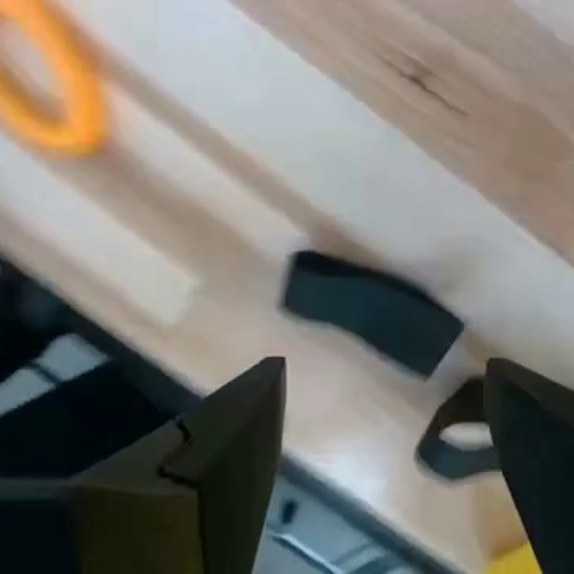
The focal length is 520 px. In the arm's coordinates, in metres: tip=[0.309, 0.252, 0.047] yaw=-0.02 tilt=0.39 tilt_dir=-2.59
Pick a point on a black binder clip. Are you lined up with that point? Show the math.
Black binder clip: at (370, 311)
Spot straight below the gripper: (433, 258)
Gap right in the image ≈ -0.017 m
Gap up in the image ≈ -0.016 m
Image right, in the arm's axes = (cos(yaw), sin(yaw)) = (cos(-0.02), sin(-0.02)) = (1.000, -0.020)
Image up, in the arm's axes = (-sin(yaw), cos(yaw)) = (0.020, 1.000)
Move = gap right * image right + gap up * image up = -0.017 * (1.000, -0.020) + (-0.016) * (0.020, 1.000) = (-0.017, -0.016) m
Goal = tip + move = (0.309, 0.252) + (-0.017, -0.016) = (0.292, 0.236) m
Length of the move = sqrt((-0.017)^2 + (-0.016)^2) = 0.023 m
Lined up (within 0.02 m)? 0.023 >= 0.02, so no
